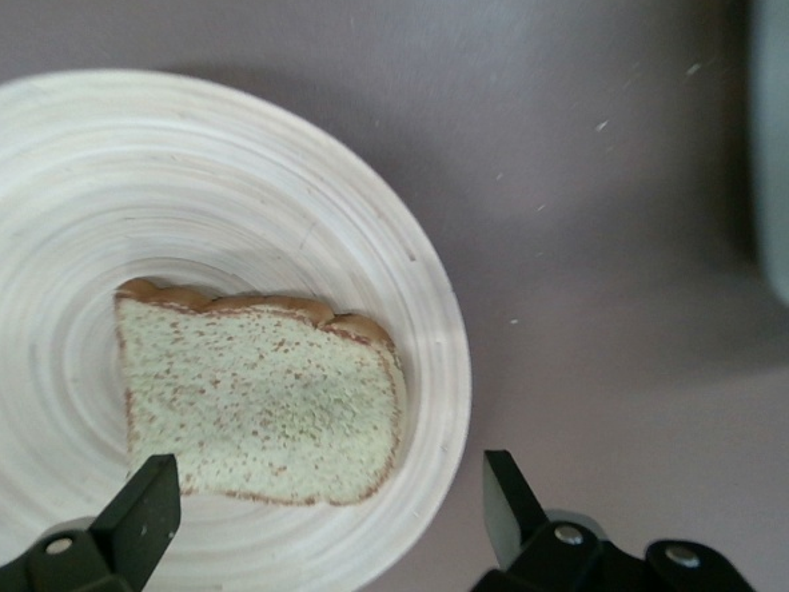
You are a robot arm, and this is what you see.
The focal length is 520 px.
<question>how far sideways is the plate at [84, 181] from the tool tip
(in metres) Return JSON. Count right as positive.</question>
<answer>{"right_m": -0.117}</answer>
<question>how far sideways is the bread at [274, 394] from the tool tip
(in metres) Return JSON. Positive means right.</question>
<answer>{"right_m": -0.033}</answer>
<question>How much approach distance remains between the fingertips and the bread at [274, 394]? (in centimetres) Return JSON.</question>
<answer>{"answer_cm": 9.4}</answer>
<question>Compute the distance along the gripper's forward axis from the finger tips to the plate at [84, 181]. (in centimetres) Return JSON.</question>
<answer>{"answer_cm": 8.5}</answer>
